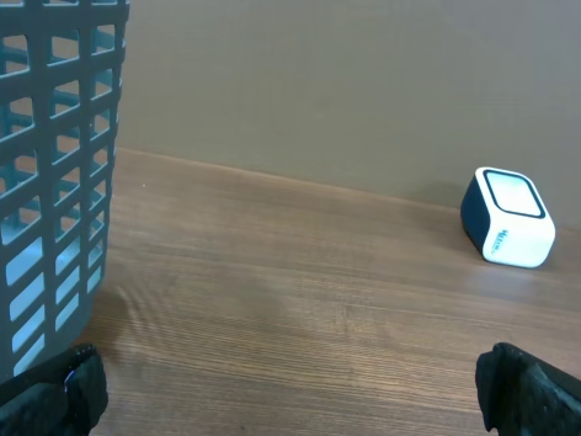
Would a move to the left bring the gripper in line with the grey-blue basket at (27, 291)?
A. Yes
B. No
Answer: A. Yes
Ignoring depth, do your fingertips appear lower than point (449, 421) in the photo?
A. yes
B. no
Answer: B. no
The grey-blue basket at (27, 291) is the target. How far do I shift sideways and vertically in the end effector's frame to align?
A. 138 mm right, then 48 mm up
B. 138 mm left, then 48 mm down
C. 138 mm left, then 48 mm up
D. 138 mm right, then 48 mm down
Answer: B. 138 mm left, then 48 mm down
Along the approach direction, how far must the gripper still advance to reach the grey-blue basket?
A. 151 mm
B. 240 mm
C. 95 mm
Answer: C. 95 mm
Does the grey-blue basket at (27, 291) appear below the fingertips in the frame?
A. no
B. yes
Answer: A. no
